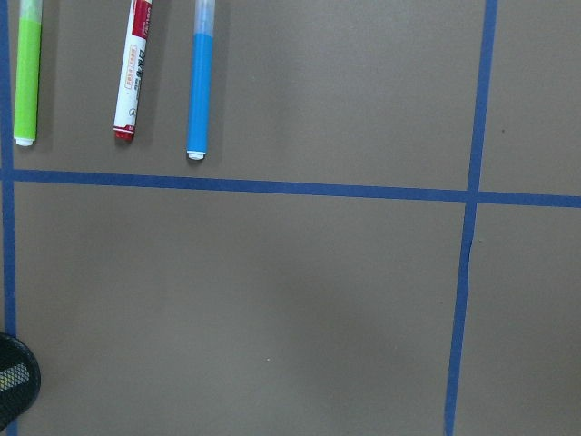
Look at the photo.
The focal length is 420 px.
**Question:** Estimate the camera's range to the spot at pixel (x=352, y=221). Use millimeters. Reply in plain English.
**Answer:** That's 361 millimetres.

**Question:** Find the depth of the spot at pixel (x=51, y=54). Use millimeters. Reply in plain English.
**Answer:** Roughly 341 millimetres from the viewpoint.

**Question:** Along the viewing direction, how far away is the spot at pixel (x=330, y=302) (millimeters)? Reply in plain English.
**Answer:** The depth is 368 millimetres.

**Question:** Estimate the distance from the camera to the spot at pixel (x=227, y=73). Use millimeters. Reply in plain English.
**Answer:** 346 millimetres, roughly.

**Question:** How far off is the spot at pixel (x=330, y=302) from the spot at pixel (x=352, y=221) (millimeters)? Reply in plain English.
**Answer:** Roughly 74 millimetres.

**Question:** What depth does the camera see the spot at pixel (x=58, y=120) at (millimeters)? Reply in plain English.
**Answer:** Estimated at 347 millimetres.

